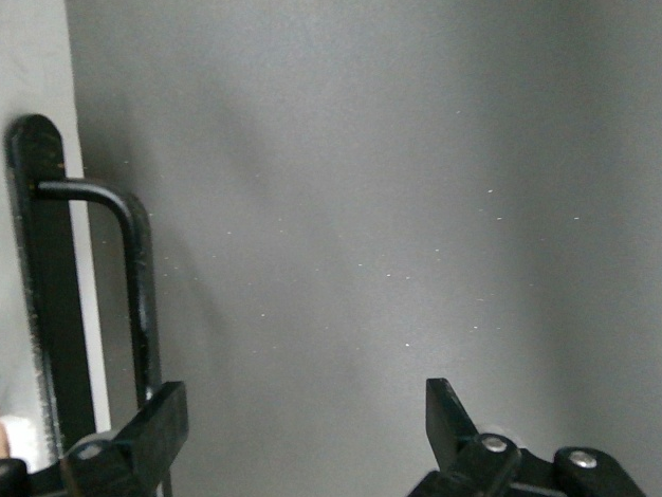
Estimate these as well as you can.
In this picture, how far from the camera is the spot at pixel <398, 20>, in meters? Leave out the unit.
0.277

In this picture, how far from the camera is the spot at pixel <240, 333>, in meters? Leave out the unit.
0.314

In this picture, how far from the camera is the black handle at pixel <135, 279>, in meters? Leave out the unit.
0.153

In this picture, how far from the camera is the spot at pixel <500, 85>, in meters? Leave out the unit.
0.294

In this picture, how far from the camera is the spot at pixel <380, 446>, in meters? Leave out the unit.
0.351

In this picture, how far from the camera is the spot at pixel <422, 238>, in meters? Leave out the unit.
0.314

